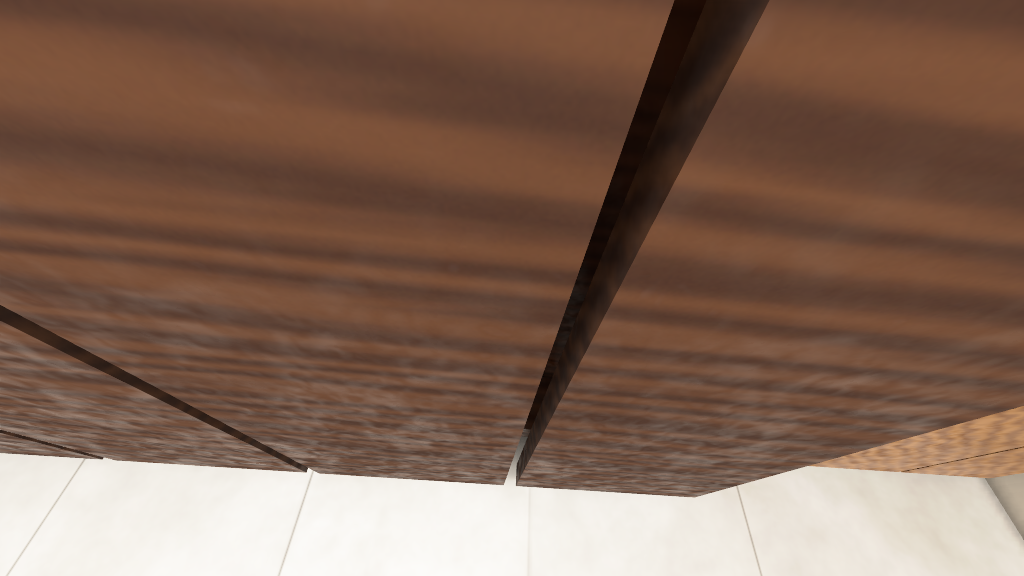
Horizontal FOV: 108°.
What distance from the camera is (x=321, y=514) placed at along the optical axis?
96.8cm

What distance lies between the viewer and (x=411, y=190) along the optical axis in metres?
0.190

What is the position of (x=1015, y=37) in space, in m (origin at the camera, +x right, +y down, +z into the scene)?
(0.168, -0.084, 0.125)

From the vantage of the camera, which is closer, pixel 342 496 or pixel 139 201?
pixel 139 201

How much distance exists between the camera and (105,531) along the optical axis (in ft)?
3.004

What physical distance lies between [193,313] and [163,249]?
8.7 cm

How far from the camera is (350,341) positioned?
330mm

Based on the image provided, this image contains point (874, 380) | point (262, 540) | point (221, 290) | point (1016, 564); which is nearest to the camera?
point (221, 290)

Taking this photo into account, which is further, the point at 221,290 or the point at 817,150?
the point at 221,290

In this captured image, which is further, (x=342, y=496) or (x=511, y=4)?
(x=342, y=496)

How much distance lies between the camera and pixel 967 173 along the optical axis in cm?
16.7

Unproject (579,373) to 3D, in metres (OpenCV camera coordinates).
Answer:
(0.065, 0.083, 0.362)

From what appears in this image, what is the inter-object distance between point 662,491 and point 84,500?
144.8cm

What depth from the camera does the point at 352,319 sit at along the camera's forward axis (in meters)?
0.298

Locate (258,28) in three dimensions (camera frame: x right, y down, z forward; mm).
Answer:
(-90, -93, 133)

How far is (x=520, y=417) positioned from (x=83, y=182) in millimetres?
433

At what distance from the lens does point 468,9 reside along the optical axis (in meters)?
0.126

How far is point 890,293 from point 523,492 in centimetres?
99.4

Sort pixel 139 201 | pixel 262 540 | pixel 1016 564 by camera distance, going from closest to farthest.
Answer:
1. pixel 139 201
2. pixel 262 540
3. pixel 1016 564

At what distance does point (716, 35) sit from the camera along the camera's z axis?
151 millimetres

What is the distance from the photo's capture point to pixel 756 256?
0.712ft

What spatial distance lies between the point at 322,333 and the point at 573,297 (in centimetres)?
56.2

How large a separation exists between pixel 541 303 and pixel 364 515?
1.001m
